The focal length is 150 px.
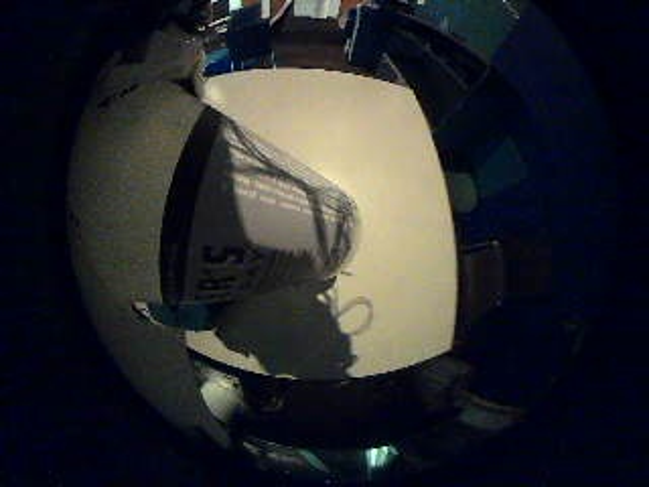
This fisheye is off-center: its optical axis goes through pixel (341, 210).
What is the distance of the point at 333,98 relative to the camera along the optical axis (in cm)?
38.4

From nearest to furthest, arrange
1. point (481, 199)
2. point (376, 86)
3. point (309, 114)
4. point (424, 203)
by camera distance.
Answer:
point (424, 203) → point (309, 114) → point (376, 86) → point (481, 199)

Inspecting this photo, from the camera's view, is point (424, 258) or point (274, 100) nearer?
point (424, 258)

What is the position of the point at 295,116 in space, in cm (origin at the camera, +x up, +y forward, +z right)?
(21.1, 33.6, -12.1)

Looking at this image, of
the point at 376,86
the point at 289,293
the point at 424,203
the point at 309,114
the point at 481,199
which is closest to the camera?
the point at 289,293

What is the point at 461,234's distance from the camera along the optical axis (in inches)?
47.66

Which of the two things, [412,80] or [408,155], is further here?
[412,80]

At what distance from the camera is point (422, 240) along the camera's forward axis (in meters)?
0.279

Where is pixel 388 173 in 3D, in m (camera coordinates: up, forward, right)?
(0.062, 0.320, 0.095)

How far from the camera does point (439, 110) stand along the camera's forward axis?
83.5cm

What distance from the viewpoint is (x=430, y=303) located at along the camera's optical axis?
237 mm

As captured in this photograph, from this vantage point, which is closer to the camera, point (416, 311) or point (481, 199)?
point (416, 311)

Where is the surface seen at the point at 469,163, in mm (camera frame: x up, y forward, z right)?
(343, 1079, 1106)

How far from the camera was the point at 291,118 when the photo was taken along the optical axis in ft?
1.087

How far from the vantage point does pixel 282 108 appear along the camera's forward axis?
34.0 cm

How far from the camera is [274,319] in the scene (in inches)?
7.47

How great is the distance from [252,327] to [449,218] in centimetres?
44.7

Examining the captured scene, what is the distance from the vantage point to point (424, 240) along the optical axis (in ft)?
0.918

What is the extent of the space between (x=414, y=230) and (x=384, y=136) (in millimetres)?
235

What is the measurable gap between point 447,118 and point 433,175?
0.679 m

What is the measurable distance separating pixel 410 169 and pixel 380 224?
158mm

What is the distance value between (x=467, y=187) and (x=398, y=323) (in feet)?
3.894

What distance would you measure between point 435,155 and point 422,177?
0.102 metres
